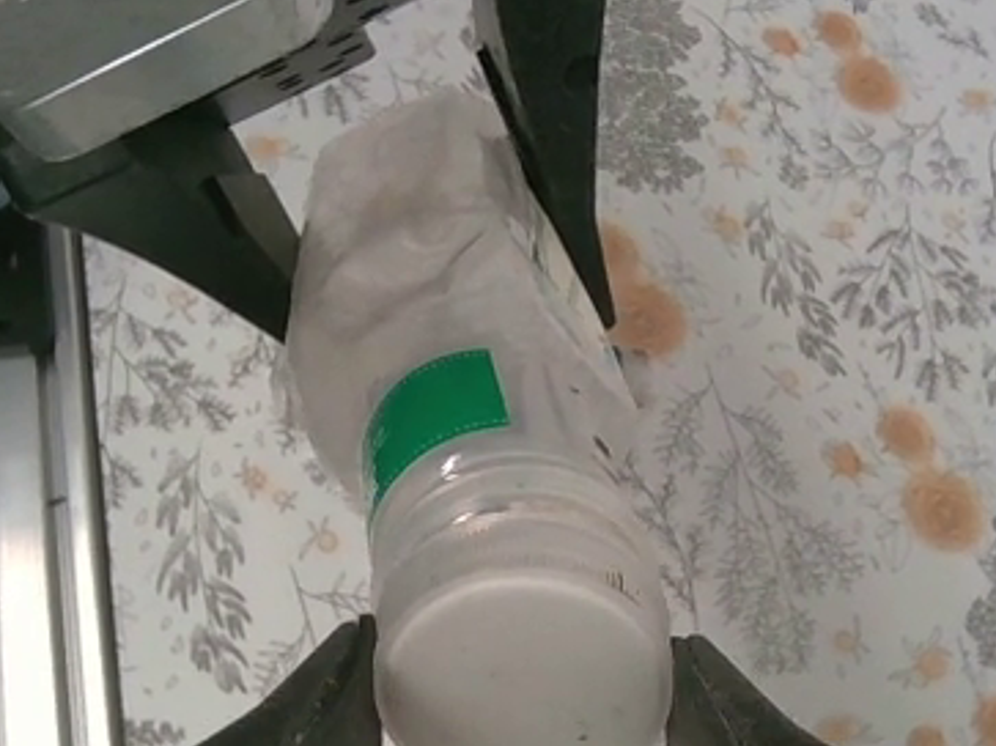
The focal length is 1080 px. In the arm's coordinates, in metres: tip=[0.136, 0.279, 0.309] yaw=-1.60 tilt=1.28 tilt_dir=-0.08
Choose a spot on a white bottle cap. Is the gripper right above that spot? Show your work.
White bottle cap: pixel (517, 681)
Spot straight below the gripper: (530, 655)
Error right in the image ≈ -0.004 m
Error up in the image ≈ -0.006 m
Image right, in the arm's axes = (cos(yaw), sin(yaw)) = (cos(-1.60), sin(-1.60)) = (-0.029, -1.000)
Image up, in the arm's axes = (-sin(yaw), cos(yaw)) = (1.000, -0.029)
Move = error right × image right + error up × image up = -0.004 × (-0.029, -1.000) + (-0.006) × (1.000, -0.029) = (-0.006, 0.004) m
New position = tip + move = (0.136, 0.279) + (-0.006, 0.004) = (0.130, 0.283) m
Distance to move = √((-0.006)² + 0.004²) = 0.007 m
Lined up (within 0.02 m)? 0.007 < 0.02, so yes
